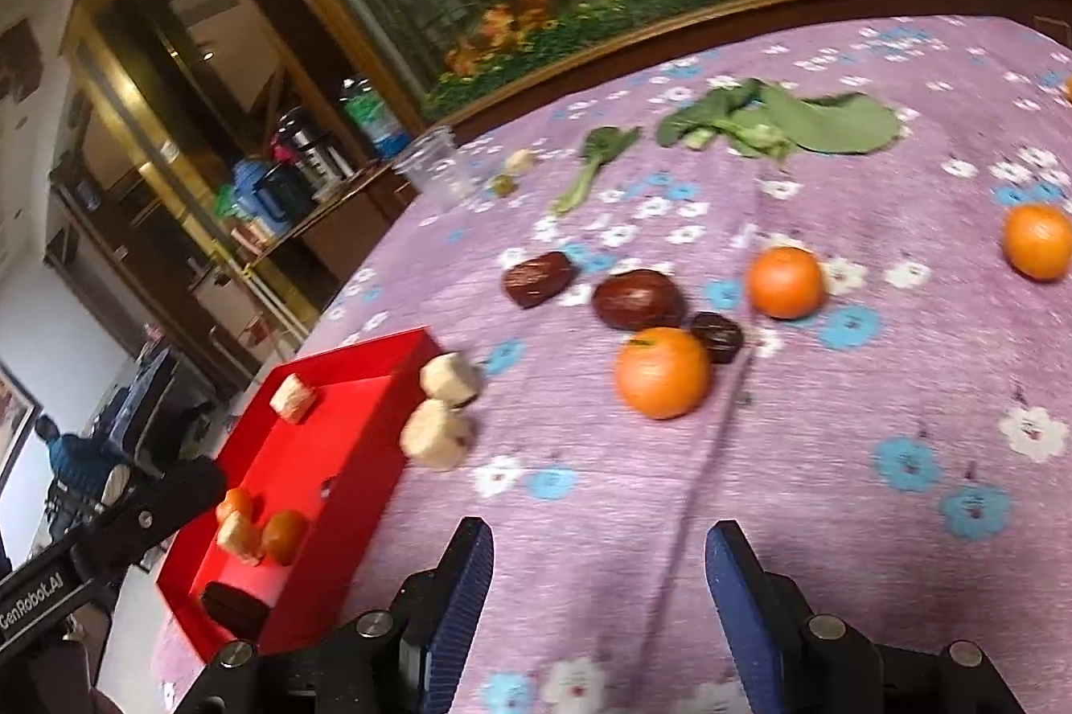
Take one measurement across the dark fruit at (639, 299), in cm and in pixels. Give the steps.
Physical size: about 4.3 cm
Edges: (592, 305), (682, 295)
Apparent size = sqrt((682 - 592)^2 + (305 - 295)^2) = 91 px
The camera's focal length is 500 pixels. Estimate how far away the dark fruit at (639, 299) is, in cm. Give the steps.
Depth = focal length * physical size / apparent size = 500 * 4.3 / 91 = 23.6 cm
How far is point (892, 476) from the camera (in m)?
0.137
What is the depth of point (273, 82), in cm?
137.5
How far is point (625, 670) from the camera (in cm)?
13.7
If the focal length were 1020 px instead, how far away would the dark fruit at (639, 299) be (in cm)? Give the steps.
Depth = focal length * physical size / apparent size = 1020 * 4.3 / 91 = 48.2 cm
